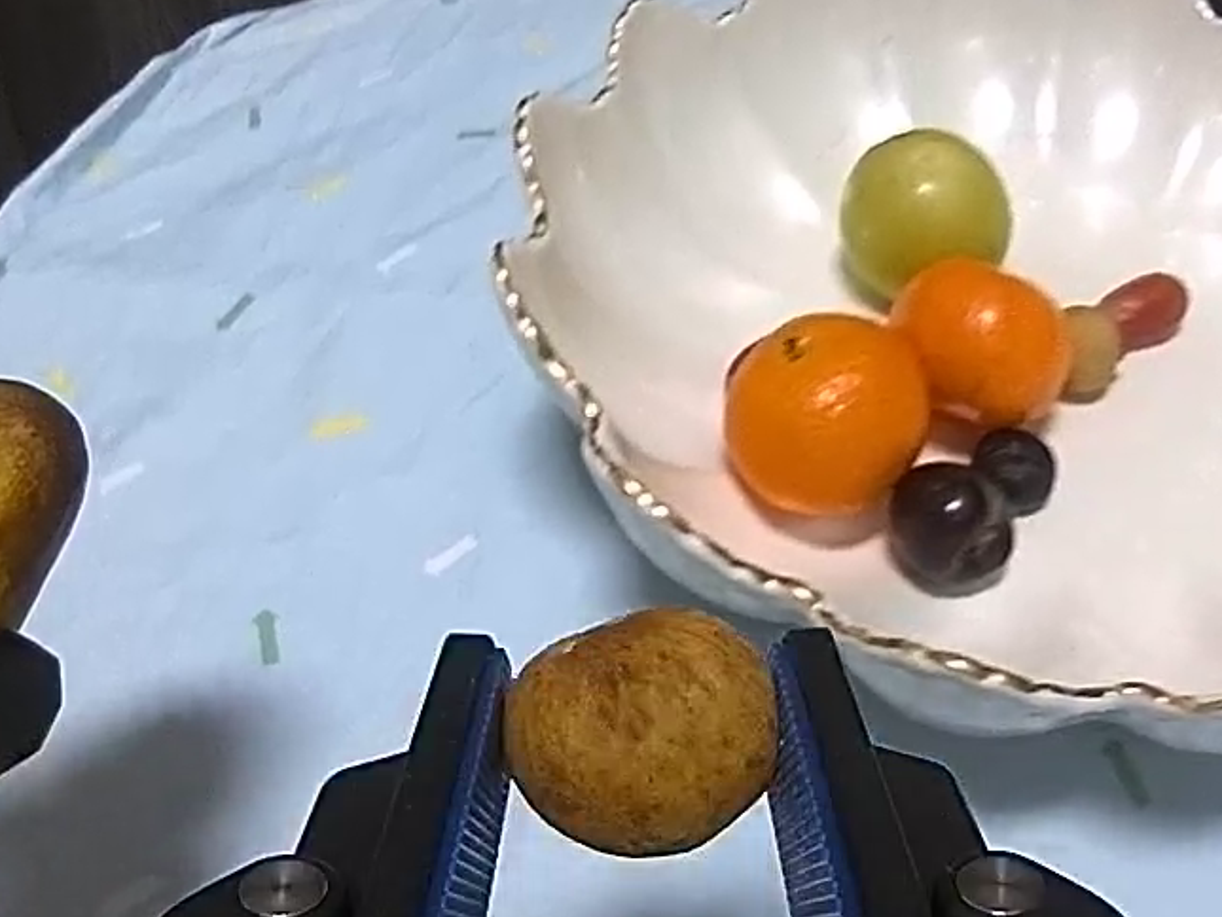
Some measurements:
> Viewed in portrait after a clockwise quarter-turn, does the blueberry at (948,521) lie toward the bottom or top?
bottom
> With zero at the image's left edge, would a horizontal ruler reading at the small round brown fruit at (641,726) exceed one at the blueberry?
no
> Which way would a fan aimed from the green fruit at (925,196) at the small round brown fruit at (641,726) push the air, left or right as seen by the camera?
left
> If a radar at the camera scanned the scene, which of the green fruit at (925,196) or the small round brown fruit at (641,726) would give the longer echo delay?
the green fruit
